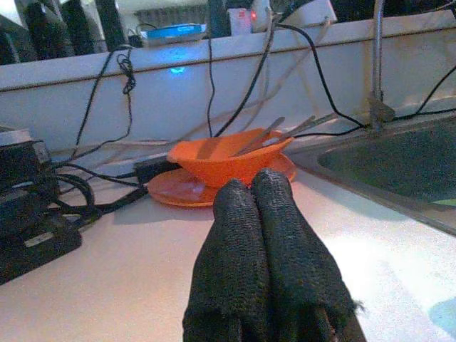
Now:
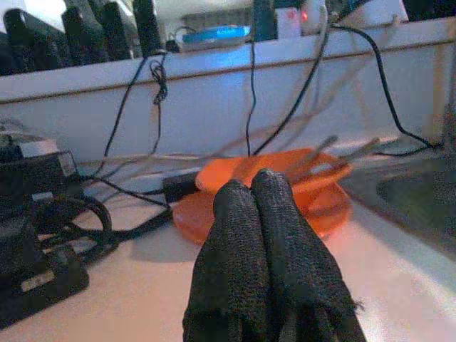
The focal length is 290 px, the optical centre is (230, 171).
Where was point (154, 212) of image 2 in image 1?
[130, 190]
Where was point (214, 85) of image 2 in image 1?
[177, 77]
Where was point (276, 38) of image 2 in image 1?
[230, 34]
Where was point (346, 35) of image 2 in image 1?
[288, 33]
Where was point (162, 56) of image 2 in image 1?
[128, 50]
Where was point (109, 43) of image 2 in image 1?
[72, 37]
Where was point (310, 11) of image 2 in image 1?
[257, 11]
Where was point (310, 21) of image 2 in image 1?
[258, 20]
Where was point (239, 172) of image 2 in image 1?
[204, 150]
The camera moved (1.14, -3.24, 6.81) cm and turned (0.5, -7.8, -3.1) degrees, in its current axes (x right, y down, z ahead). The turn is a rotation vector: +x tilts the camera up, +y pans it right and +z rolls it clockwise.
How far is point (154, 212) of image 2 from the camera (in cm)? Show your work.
Match in image 1: (130, 190)
Lens distortion: small
With the camera's turn undone = (130, 190) rotated by (-0.5, 7.8, 3.1) degrees = (171, 188)
Disparity in y = 188 - 212 = -24 px
Pixels from centre = 188 - 171 = 17 px
Depth = (focal length * move down - pixels from centre * move ahead) / disparity = (290 * (-3.24) - 17 * 6.81) / (-24) = (-939.6 - 115.77) / (-24) = -1055.37 / (-24) = 44.0 cm
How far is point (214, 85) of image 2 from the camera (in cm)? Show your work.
Match in image 1: (177, 77)
Lens distortion: small
With the camera's turn undone = (177, 77) rotated by (-0.5, 7.8, 3.1) degrees = (222, 79)
Disparity in x = 222 - 214 = 8 px, too small to triangulate
Depth ≈ 49.8 cm
